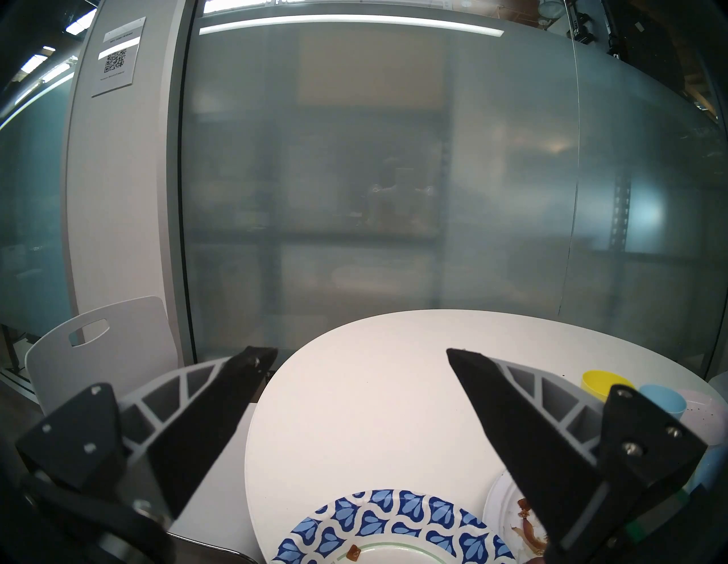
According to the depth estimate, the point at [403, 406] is 15.8 inches from the camera.
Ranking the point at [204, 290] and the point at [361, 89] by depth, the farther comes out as the point at [204, 290].
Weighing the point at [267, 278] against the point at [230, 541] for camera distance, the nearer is the point at [230, 541].
